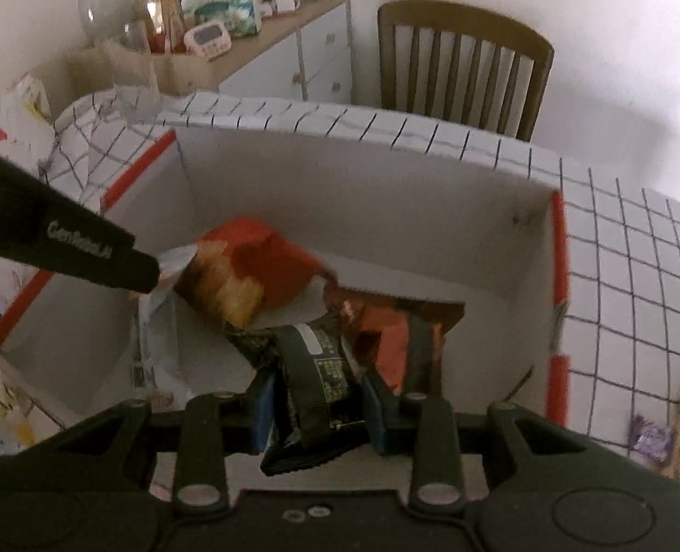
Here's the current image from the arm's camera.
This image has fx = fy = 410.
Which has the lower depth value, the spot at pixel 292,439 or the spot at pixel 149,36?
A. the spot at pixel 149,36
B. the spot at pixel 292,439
B
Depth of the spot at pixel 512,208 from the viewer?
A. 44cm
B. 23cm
B
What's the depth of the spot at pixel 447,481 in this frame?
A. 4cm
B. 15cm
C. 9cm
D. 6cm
D
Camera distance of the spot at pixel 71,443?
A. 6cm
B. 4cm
A
